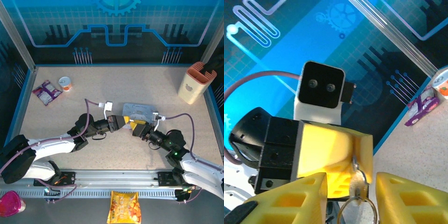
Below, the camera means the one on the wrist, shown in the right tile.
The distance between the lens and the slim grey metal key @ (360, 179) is 0.092 m.
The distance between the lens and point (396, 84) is 0.830 m.
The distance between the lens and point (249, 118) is 0.230 m.
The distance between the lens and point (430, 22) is 0.674 m.
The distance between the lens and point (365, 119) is 0.799 m.
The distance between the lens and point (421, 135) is 0.526 m.
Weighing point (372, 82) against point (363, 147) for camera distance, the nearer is point (363, 147).
